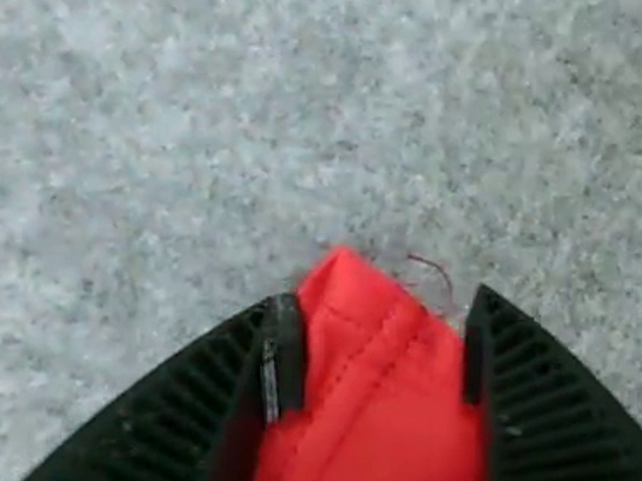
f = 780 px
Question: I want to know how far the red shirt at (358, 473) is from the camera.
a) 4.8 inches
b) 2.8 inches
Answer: a

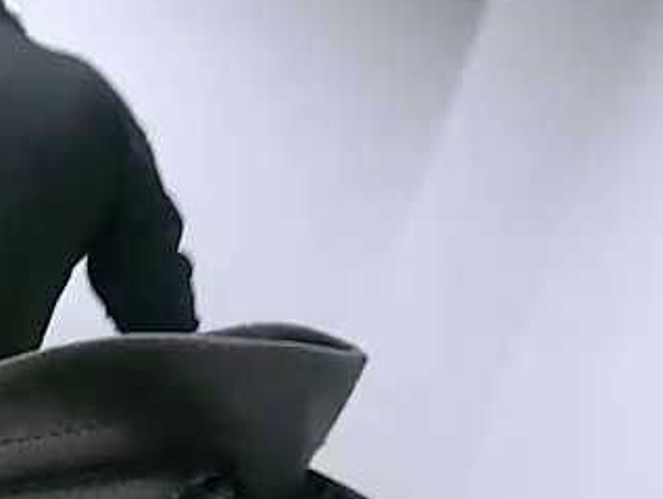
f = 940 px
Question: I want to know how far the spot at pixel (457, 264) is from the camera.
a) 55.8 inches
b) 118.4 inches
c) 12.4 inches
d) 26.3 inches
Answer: a

